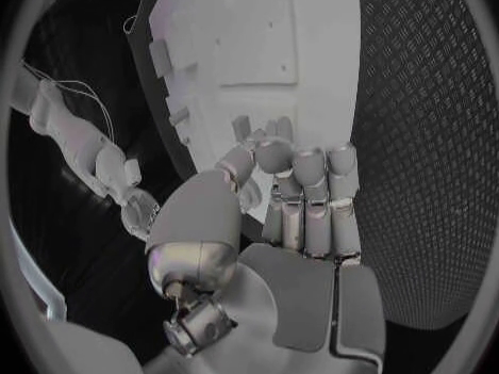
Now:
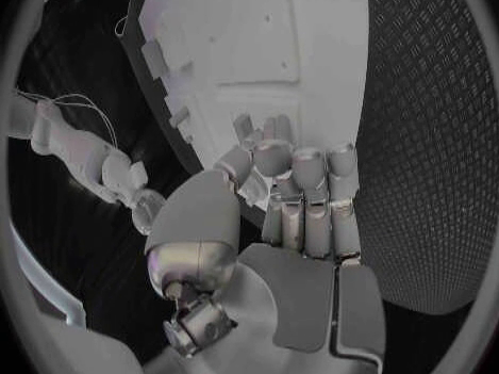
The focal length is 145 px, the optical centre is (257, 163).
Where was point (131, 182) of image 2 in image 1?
[124, 178]
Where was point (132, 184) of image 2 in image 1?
[124, 181]
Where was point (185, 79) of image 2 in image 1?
[188, 80]
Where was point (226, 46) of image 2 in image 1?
[230, 48]
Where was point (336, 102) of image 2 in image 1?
[331, 104]
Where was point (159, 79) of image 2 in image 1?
[162, 78]
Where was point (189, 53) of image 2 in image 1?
[195, 54]
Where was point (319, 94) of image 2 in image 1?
[315, 96]
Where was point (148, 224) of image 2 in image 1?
[137, 223]
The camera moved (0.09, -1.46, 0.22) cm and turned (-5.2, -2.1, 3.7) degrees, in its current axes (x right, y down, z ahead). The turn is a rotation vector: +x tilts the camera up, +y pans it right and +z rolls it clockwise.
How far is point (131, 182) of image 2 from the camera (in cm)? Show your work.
Match in image 1: (124, 178)
Lens distortion: too large to triangulate
Estimated depth ≈ 28.2 cm
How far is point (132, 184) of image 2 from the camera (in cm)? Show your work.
Match in image 1: (124, 181)
Lens distortion: too large to triangulate
Estimated depth ≈ 28.4 cm
